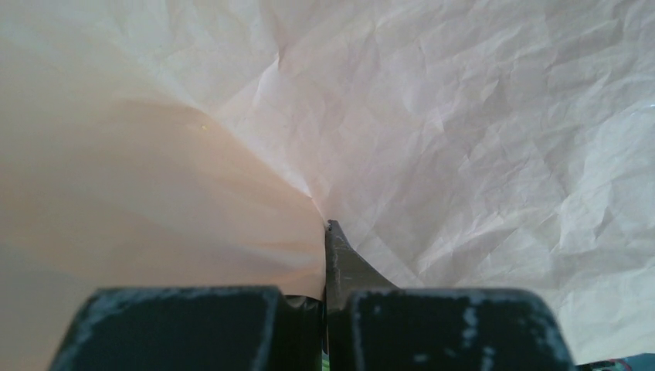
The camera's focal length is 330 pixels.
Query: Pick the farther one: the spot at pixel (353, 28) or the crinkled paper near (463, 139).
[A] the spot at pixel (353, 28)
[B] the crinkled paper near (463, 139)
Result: [B]
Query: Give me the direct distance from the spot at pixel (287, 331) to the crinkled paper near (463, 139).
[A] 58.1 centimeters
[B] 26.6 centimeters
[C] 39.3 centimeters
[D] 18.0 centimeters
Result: [D]
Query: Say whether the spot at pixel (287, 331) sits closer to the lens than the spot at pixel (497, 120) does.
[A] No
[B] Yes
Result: [B]
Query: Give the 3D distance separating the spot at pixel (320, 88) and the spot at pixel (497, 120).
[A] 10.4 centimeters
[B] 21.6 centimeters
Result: [A]
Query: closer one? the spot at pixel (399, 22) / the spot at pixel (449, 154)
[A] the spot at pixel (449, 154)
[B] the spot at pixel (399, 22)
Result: [B]
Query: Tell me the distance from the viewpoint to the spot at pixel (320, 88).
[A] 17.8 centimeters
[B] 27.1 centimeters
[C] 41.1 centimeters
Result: [A]
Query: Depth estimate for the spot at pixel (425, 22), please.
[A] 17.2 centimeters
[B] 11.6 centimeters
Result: [A]
